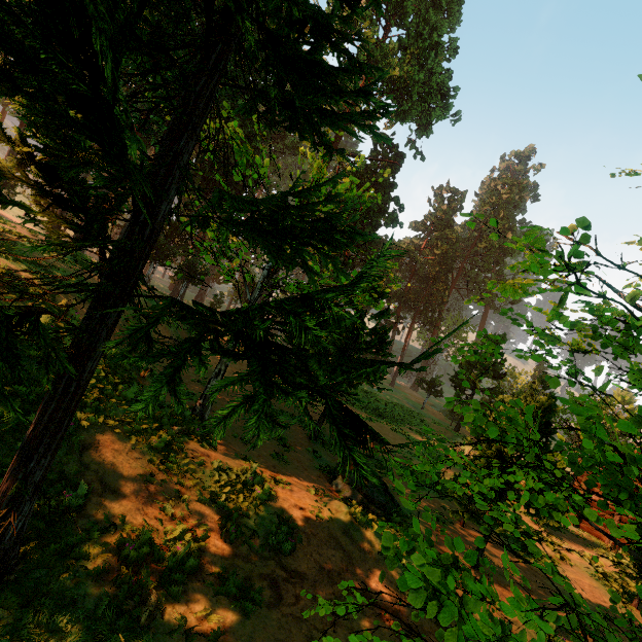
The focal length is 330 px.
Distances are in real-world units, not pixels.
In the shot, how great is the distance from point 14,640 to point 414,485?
548 cm

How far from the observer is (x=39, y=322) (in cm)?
376

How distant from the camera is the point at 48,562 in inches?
207

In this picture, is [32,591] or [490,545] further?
[490,545]

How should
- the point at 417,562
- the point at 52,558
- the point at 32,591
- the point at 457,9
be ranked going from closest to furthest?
the point at 417,562, the point at 32,591, the point at 52,558, the point at 457,9

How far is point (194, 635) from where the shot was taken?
5008 millimetres

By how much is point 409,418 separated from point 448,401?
30.1 meters

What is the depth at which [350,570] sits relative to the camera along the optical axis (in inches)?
301

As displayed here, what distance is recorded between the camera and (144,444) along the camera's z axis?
28.2ft

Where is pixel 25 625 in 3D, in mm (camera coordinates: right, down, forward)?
(-3870, 3982, 4355)

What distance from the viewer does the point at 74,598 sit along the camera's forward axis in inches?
195

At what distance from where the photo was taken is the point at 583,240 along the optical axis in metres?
5.55

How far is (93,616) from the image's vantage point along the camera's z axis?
4.74 m

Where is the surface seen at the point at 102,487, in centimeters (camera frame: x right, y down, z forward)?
(-459, 350, 697)

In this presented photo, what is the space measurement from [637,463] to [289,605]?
248 inches

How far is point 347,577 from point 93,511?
551cm

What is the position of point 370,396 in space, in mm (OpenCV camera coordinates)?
(5249, 7893, 34445)

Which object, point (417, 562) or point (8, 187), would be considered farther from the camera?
point (8, 187)

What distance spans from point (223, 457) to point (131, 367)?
541 cm

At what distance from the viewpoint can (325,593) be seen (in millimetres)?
6886

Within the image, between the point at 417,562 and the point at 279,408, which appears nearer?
the point at 417,562

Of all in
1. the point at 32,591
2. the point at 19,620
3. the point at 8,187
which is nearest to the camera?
the point at 19,620

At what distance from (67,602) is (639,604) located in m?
19.9
